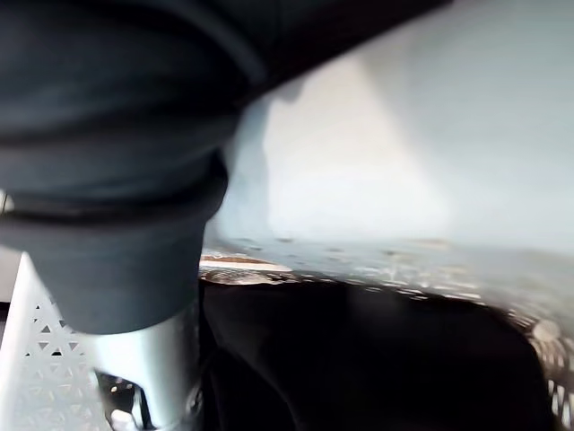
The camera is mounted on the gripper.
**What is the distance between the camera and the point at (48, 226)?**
5.1 cm

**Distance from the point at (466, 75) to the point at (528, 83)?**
0.9 cm

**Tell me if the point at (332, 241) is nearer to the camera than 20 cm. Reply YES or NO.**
YES

